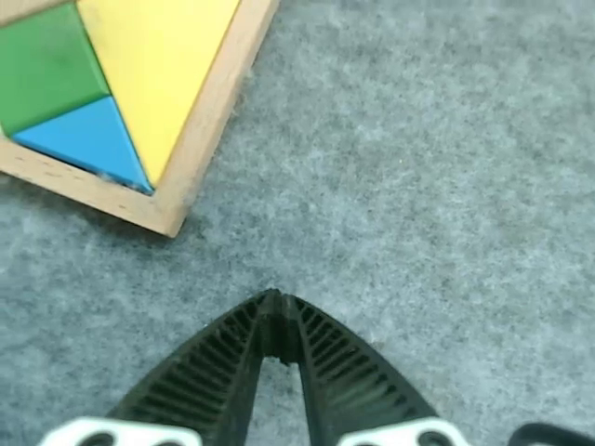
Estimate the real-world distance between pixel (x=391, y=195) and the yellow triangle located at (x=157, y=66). About 9 centimetres
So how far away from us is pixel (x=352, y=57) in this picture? About 15 centimetres
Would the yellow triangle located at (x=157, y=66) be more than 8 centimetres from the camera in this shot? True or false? True
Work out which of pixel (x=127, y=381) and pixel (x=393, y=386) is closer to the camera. Pixel (x=393, y=386)
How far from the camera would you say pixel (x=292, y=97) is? About 15 centimetres
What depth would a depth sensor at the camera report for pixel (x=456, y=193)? About 14 centimetres
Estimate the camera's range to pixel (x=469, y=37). About 15 centimetres
